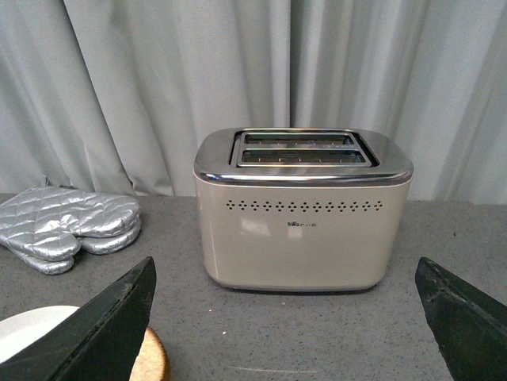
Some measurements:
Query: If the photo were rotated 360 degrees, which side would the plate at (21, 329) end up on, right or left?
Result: left
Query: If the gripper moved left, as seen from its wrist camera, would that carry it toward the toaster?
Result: no
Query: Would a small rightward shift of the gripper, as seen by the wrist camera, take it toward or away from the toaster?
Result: toward
